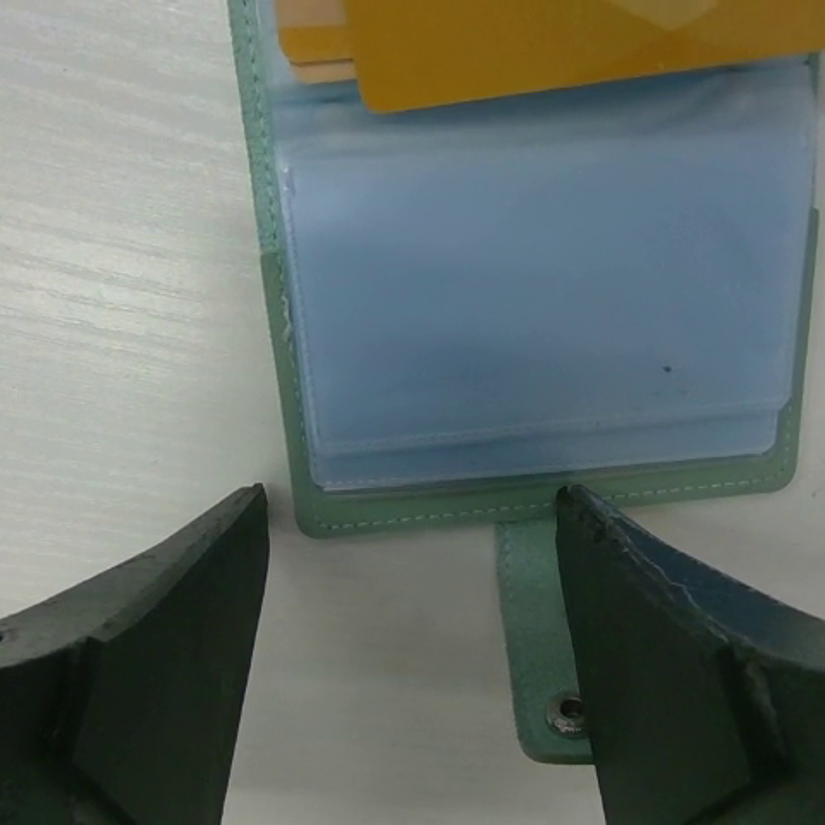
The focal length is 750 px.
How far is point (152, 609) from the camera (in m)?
0.09
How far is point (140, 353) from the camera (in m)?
0.14
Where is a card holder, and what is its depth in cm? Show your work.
Pixel: (540, 250)
Endpoints: (266, 268), (814, 223)
Size in the image = sqrt((814 - 266)^2 + (268 - 223)^2) = 550 px
Actual size ≈ 10.0 cm
Depth = focal length * actual size / size in the image = 750 * 10.0 / 550 = 13.6 cm
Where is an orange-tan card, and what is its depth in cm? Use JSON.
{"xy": [444, 52], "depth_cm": 11.5}
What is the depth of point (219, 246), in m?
0.14
